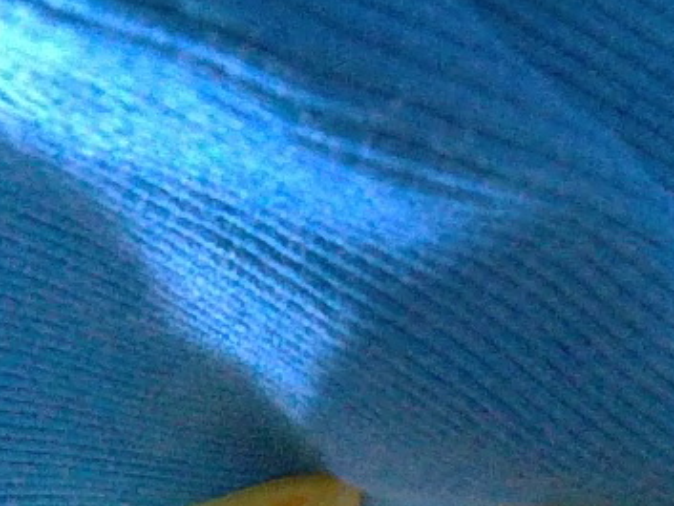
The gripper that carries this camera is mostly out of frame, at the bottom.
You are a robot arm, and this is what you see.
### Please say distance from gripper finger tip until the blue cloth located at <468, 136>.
5.8cm, roughly.

